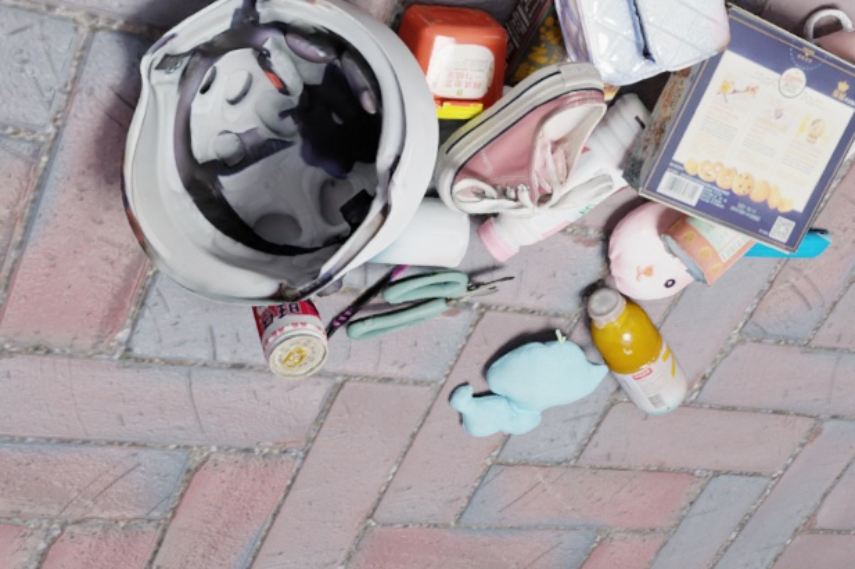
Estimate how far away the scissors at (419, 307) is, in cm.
121.8
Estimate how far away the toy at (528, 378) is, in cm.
134.6
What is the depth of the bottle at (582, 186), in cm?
117.8
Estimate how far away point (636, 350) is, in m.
1.33
